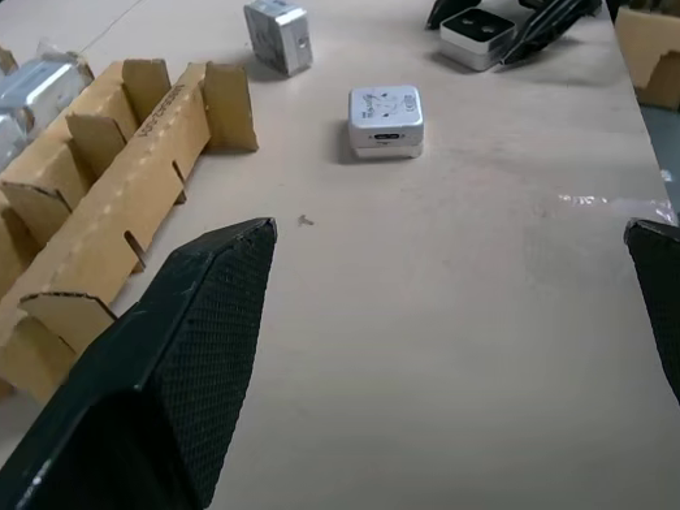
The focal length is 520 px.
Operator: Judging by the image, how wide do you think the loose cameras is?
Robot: 3.9 cm.
